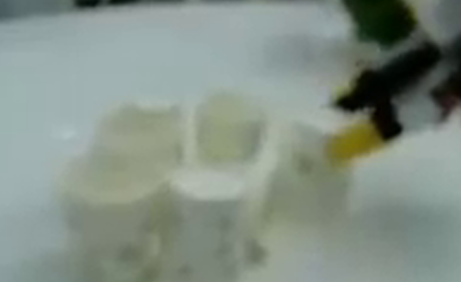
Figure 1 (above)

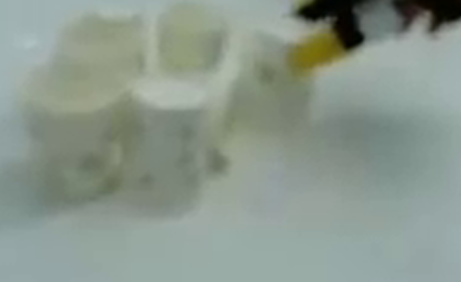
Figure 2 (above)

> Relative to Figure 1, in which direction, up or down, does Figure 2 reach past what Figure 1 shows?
down
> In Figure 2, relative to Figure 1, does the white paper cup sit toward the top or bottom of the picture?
top
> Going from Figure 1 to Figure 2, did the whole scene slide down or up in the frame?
up
